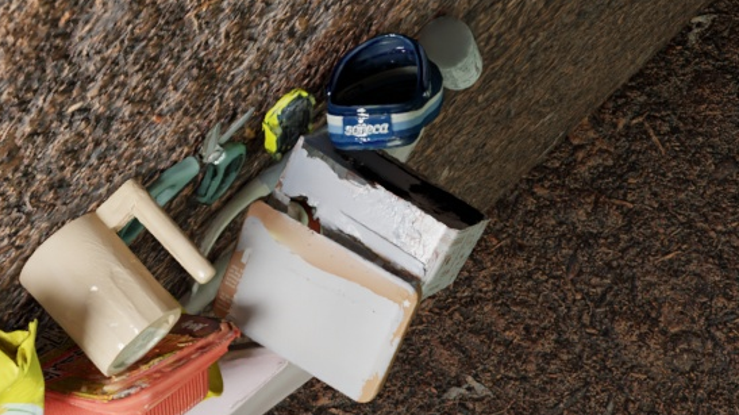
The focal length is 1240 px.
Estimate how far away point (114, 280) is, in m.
0.937
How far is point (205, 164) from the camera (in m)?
1.067
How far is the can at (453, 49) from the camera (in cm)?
136.1
